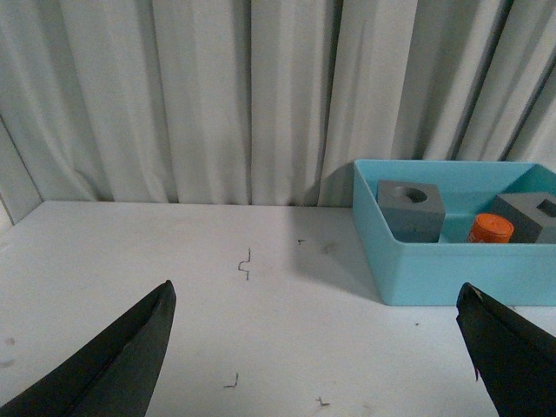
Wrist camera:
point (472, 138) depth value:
56 cm
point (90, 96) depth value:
51 cm
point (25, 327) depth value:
39 cm
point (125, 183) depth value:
60 cm
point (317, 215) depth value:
61 cm
